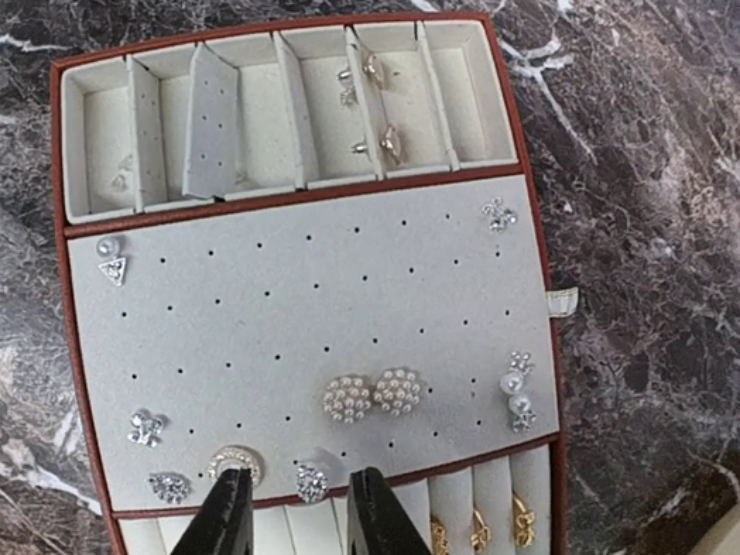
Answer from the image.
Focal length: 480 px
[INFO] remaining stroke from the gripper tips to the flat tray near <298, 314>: 54 mm.
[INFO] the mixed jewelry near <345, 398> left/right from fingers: Right by 13 mm.
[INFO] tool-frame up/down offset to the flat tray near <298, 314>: Up by 9 mm.
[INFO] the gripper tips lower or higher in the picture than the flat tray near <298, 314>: Lower.
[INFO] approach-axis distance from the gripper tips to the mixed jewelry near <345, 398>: 38 mm.
